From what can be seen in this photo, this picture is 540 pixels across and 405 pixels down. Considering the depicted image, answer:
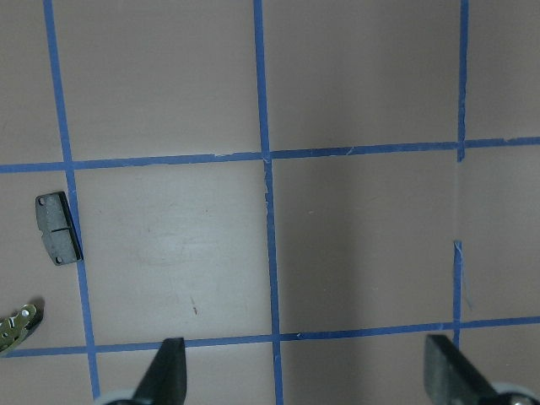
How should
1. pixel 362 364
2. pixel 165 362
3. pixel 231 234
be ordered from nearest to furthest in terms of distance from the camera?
pixel 165 362 < pixel 231 234 < pixel 362 364

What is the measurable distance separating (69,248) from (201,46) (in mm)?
290

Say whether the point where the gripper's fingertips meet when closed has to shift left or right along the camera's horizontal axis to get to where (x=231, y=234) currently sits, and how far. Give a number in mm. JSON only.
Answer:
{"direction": "left", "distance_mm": 63}

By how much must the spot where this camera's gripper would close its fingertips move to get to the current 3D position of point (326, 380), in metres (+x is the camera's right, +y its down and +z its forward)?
(0.060, 0.179, 0.366)

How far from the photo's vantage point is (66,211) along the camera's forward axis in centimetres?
47.4

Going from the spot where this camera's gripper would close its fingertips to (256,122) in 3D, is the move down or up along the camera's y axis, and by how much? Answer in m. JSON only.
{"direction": "up", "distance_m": 0.156}

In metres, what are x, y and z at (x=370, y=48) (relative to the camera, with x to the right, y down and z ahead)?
(0.117, -0.185, 0.464)

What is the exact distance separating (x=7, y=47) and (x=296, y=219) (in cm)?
39.4

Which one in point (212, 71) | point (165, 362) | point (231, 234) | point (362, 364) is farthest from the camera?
point (362, 364)

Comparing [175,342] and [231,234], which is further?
[231,234]

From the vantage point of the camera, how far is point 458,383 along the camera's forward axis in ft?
0.386

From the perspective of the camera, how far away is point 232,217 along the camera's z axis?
488mm

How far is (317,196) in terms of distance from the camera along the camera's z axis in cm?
48.8

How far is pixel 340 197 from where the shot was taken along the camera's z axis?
489 mm

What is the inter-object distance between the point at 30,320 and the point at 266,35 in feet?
1.464

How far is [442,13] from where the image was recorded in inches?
18.13

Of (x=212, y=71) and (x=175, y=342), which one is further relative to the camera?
(x=212, y=71)

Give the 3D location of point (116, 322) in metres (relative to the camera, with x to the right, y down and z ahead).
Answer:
(-0.201, 0.153, 0.503)

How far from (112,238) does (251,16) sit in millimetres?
315

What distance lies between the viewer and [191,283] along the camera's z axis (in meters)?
0.499

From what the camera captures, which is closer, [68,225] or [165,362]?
[165,362]

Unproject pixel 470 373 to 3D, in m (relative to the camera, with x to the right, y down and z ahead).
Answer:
(0.059, 0.050, 0.116)

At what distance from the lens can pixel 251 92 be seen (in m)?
0.466

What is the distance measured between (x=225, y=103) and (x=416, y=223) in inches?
11.06

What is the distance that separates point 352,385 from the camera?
52.9cm

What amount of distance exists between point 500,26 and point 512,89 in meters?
0.076

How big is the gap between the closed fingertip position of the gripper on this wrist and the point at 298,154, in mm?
341
